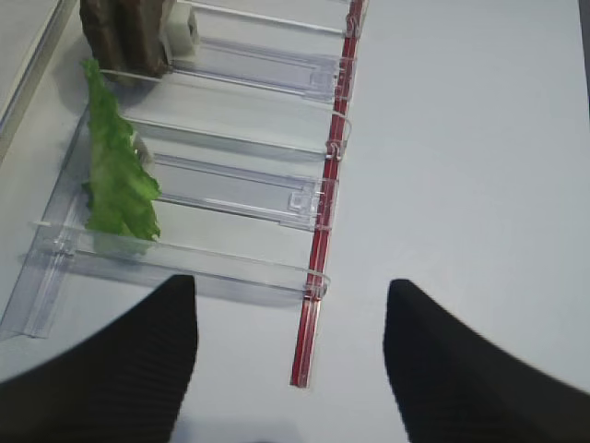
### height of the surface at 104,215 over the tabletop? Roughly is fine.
3cm

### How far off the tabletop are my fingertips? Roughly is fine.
17cm

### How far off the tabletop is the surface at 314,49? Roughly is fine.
0cm

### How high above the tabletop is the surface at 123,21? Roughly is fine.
7cm

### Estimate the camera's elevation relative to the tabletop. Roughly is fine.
30cm

